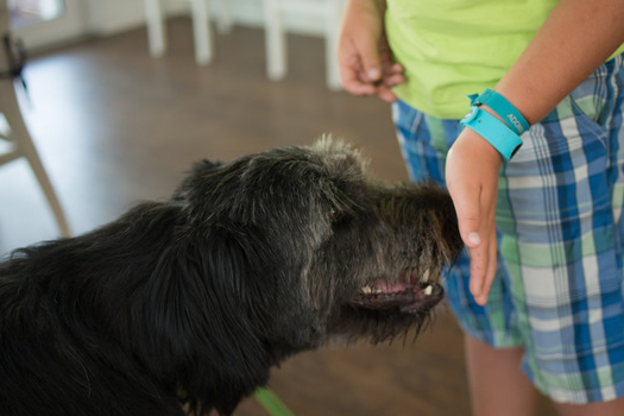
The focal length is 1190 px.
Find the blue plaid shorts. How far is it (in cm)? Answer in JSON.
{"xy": [558, 235], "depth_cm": 121.9}
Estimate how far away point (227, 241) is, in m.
1.140
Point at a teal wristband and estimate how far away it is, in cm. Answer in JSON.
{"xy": [492, 131], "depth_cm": 109.0}
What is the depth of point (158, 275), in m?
1.113
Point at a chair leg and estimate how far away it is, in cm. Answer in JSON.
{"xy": [30, 151], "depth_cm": 222.4}
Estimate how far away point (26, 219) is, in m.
2.519
